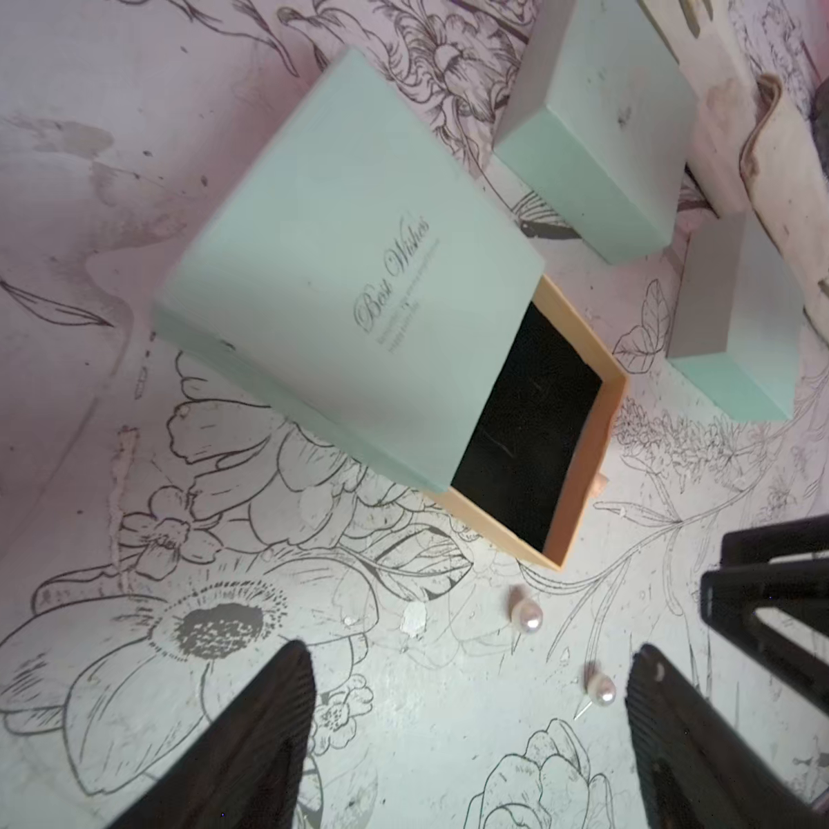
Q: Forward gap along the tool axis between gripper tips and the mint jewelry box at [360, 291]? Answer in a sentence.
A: Counting only the direction the gripper points, the mint jewelry box at [360, 291] is ahead of the jaw tips by 2.8in.
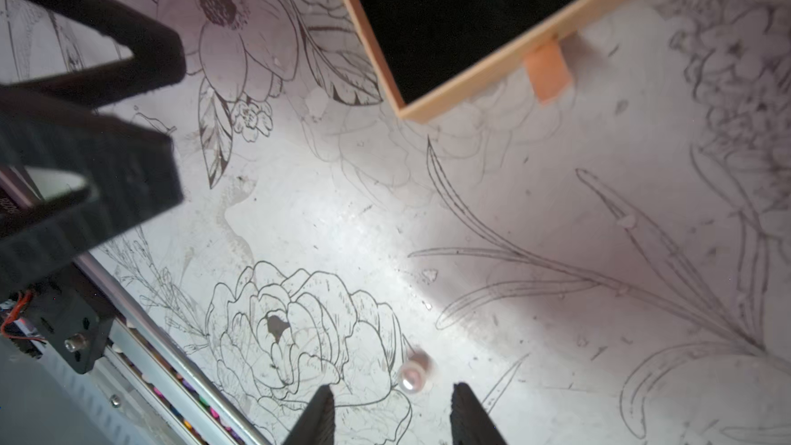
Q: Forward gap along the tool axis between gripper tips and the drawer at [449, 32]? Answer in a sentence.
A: Counting only the direction the gripper points, the drawer at [449, 32] is ahead of the jaw tips by 1.9in.
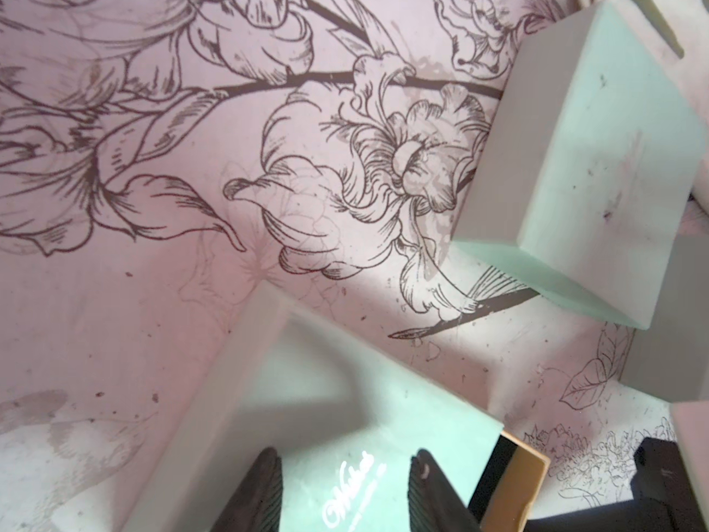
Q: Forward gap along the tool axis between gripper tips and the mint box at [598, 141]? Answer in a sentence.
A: Counting only the direction the gripper points, the mint box at [598, 141] is ahead of the jaw tips by 3.1in.
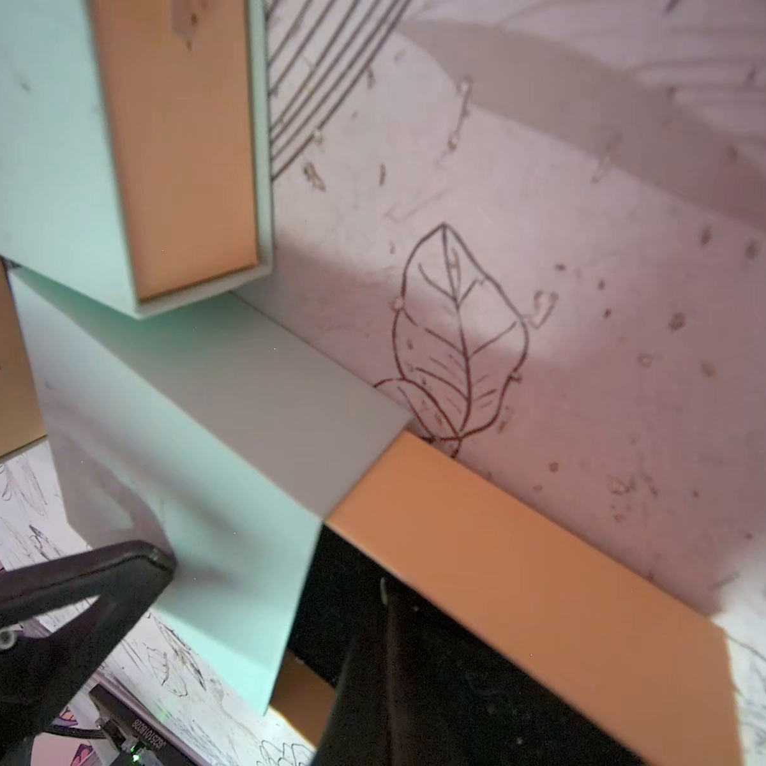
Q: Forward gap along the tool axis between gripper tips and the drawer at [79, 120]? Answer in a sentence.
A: Counting only the direction the gripper points, the drawer at [79, 120] is ahead of the jaw tips by 0.5in.
